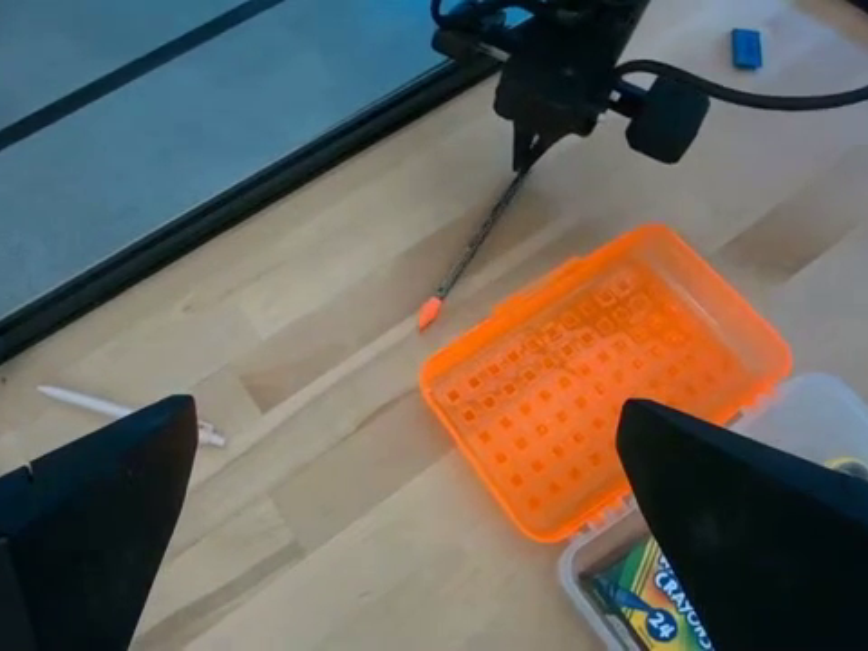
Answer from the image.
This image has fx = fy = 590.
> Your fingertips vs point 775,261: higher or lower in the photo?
lower
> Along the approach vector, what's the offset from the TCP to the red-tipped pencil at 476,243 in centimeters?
35.1 centimeters
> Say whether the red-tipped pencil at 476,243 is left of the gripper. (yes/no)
no
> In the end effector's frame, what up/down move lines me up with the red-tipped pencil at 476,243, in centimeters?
3.5 centimeters down
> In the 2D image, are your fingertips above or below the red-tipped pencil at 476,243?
below
